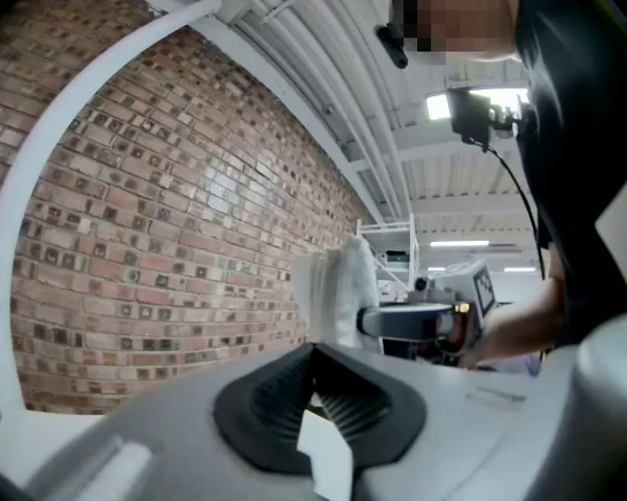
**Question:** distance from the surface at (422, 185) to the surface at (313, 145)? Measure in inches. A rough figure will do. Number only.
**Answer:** 83

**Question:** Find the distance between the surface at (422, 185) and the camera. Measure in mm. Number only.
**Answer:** 2493

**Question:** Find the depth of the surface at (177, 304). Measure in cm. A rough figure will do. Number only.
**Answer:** 53

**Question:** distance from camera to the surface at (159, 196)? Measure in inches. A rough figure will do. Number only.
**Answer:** 20

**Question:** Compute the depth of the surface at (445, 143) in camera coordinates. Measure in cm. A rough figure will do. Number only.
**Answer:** 134

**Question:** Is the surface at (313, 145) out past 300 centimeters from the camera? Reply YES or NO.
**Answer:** NO.

